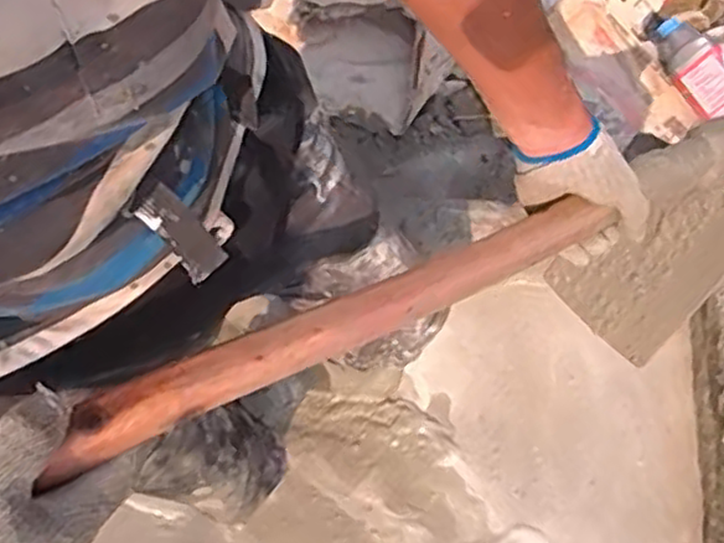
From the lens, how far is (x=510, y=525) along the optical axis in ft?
3.433

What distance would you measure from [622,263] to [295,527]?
0.598 metres

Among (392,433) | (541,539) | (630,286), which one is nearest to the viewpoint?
(630,286)

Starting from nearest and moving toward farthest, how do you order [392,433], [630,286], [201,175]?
[201,175]
[630,286]
[392,433]

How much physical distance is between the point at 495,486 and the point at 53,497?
77.7cm

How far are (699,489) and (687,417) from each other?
10.3 cm

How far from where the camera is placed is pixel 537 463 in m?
1.077

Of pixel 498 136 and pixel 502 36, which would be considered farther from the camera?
pixel 498 136

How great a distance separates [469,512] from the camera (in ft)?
3.505

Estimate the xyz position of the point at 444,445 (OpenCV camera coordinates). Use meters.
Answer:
(0.123, 0.254, 1.111)

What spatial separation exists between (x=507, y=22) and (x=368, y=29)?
109.1cm

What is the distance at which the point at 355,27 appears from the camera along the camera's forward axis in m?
1.480

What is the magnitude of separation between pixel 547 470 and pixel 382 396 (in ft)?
0.874

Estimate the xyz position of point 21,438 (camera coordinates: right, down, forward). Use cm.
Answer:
(-16.0, 7.9, 38.8)

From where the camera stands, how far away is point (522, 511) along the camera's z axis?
105.1 centimetres

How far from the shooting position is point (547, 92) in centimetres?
51.6

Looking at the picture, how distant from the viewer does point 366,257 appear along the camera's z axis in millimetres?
718

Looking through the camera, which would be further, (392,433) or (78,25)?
(392,433)

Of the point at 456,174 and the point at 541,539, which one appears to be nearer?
the point at 541,539

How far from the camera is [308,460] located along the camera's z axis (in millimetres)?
1143

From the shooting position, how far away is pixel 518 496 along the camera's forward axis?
41.76 inches

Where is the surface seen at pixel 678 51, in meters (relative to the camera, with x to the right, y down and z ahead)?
(0.582, -0.404, 1.315)

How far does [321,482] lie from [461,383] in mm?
249
